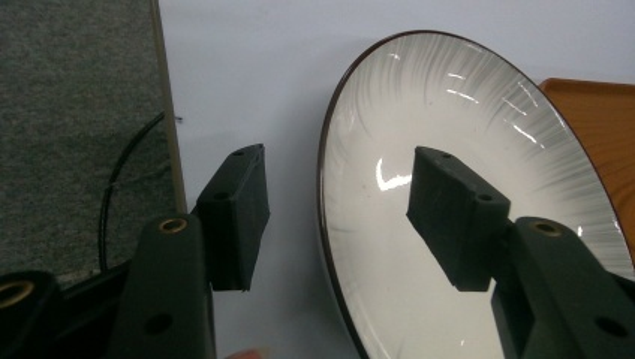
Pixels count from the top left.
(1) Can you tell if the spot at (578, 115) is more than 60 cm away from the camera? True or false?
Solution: false
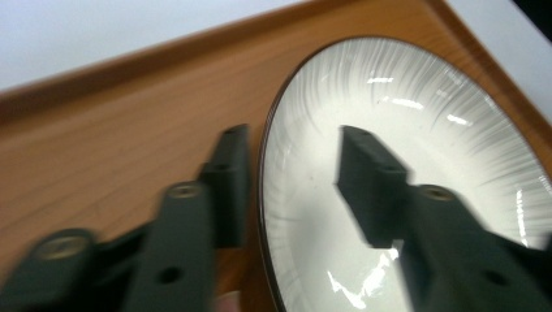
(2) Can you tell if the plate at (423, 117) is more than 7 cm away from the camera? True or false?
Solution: true
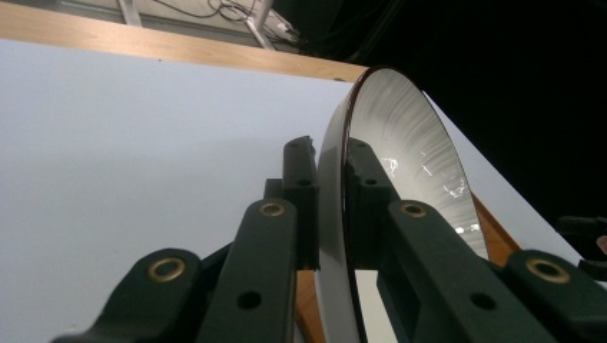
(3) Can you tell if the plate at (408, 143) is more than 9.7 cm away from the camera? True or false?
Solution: true
